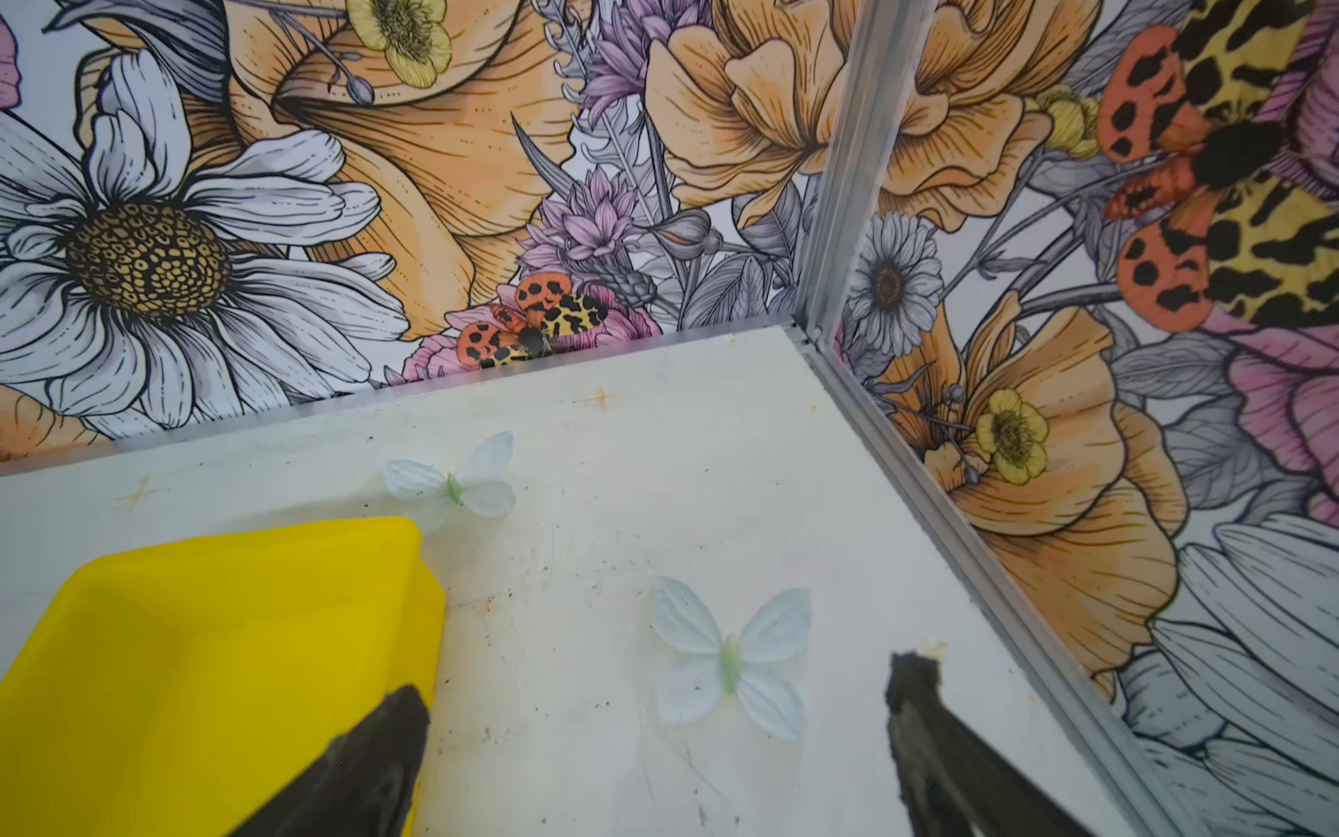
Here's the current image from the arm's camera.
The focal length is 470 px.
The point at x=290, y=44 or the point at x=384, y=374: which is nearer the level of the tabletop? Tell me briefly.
The point at x=384, y=374 is lower.

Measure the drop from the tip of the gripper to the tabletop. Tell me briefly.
I'd estimate 7.6 inches.

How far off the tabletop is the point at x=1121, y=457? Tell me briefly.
It's 3.2 inches up.

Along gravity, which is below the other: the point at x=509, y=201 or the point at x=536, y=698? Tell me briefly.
The point at x=536, y=698 is lower.

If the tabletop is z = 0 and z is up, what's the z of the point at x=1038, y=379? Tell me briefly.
It's 3.4 inches up.

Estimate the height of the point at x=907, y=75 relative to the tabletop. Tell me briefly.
It's 7.9 inches up.

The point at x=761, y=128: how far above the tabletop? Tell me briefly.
It's 6.5 inches up.

